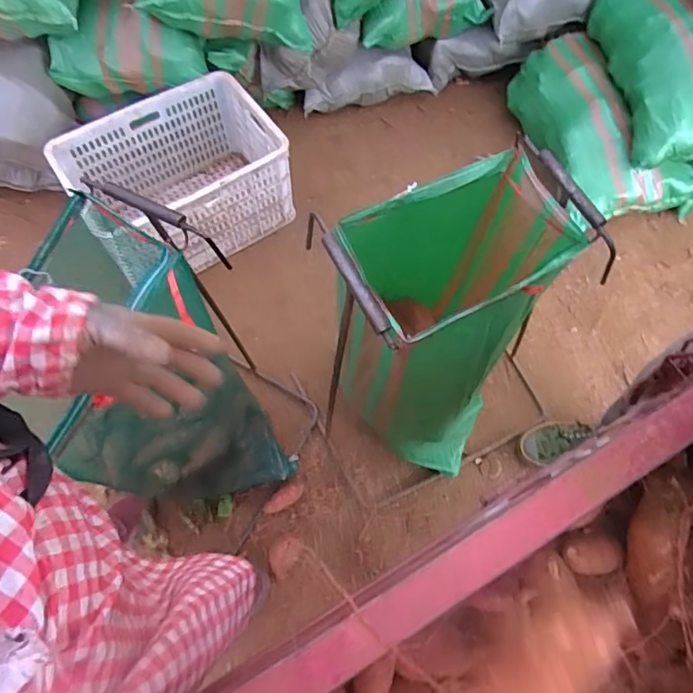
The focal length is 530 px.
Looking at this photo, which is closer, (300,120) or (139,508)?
(139,508)

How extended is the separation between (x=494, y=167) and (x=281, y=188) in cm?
82.6

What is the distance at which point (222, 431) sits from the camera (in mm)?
1058

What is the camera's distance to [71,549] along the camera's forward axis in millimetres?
417

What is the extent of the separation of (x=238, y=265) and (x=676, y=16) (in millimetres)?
1377

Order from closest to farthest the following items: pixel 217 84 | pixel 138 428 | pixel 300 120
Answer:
1. pixel 138 428
2. pixel 217 84
3. pixel 300 120

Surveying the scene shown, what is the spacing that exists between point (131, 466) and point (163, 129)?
39.16 inches

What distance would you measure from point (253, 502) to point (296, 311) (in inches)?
20.88

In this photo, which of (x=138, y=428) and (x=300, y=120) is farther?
(x=300, y=120)

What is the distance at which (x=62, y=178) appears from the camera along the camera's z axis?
1.450 m

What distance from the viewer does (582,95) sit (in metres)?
1.456

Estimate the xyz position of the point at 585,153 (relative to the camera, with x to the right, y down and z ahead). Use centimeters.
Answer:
(68.6, -55.3, 145.0)

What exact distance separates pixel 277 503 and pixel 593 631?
985mm

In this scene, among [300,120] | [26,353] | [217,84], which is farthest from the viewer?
[300,120]

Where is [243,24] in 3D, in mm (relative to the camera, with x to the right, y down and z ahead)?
(-268, -841, 1339)

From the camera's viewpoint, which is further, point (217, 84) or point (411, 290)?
point (217, 84)

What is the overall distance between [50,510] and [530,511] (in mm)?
376

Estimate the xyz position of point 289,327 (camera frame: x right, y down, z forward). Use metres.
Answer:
(-0.160, -0.056, 1.518)

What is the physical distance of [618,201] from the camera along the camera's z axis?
4.777ft

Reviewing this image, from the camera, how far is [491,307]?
26.58 inches

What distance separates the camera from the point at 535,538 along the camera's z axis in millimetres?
434

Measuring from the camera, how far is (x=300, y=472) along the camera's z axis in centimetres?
130.0

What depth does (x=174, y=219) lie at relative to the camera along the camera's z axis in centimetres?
72.1
